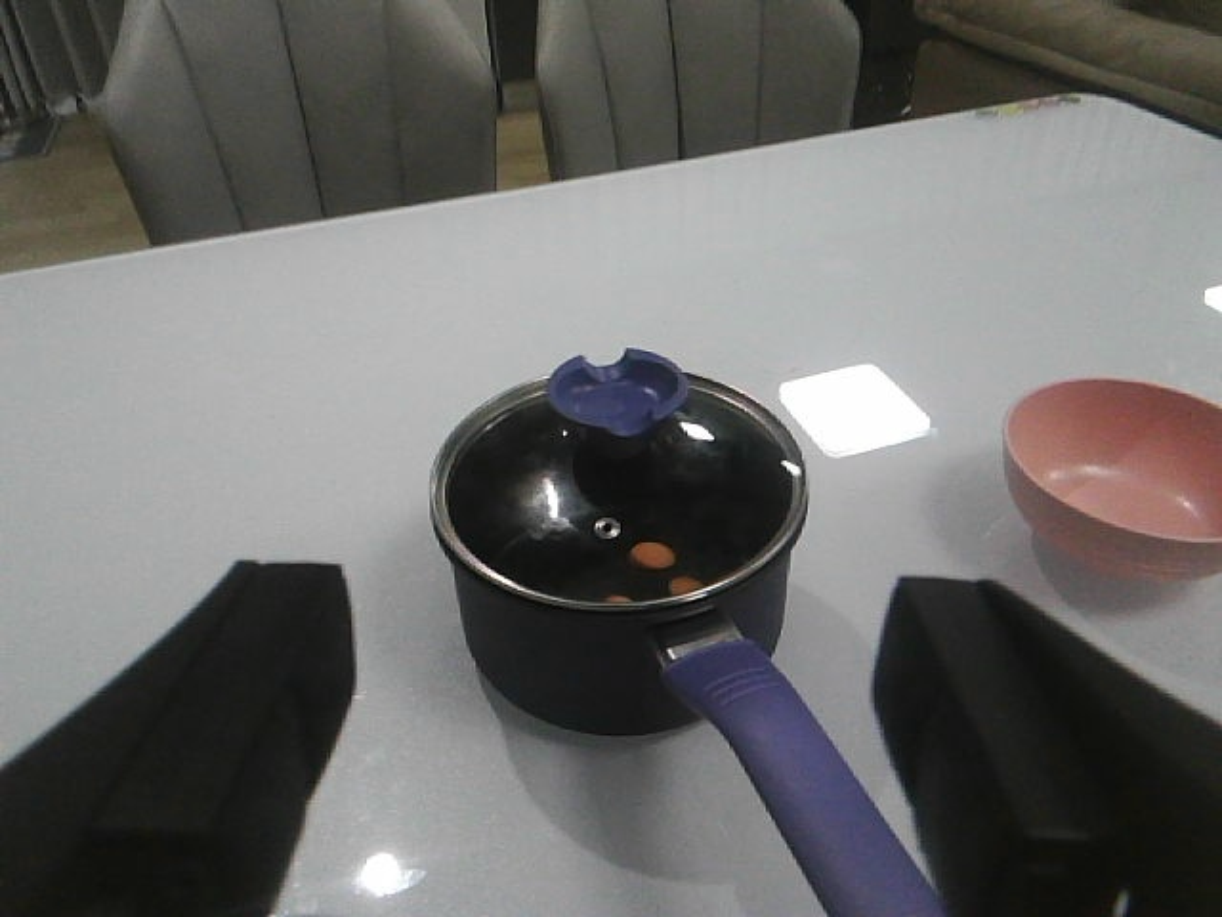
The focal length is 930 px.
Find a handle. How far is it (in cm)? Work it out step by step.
Pixel: (860, 868)
Edge pixels: (772, 813), (844, 763)
Size in the image = sqrt((844 - 772)^2 + (813 - 763)^2) = 88 px
True size ≈ 2.7 cm
Depth = focal length * true size / size in the image = 930 * 2.7 / 88 = 28.5 cm
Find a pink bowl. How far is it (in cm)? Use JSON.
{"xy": [1114, 463], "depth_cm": 52.7}
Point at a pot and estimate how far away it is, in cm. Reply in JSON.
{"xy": [621, 501], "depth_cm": 39.6}
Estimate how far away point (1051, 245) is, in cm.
80.0
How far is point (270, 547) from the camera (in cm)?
52.7
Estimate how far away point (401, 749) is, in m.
0.418
